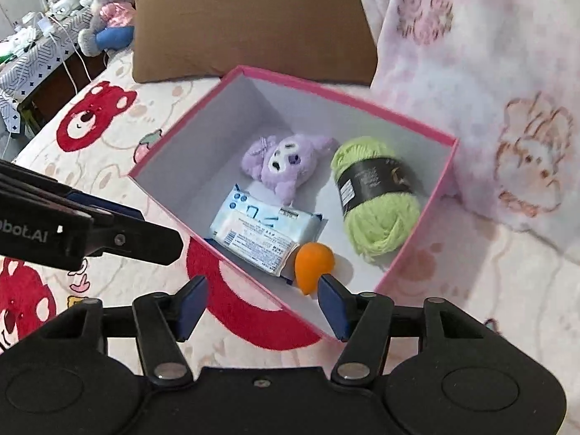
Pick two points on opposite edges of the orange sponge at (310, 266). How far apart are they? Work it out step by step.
Real size: about 4.9 cm
Endpoints: (296, 284), (327, 246)
Apparent size = sqrt((327 - 296)^2 + (284 - 246)^2) = 49 px
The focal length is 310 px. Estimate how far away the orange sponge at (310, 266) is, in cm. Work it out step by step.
Distance from the camera = focal length * real size / apparent size = 310 * 4.9 / 49 = 31.0 cm
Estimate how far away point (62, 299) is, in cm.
38.6
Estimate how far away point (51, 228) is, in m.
0.07
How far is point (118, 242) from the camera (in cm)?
11.6
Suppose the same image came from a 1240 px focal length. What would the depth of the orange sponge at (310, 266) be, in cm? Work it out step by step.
Distance from the camera = focal length * real size / apparent size = 1240 * 4.9 / 49 = 124.0 cm
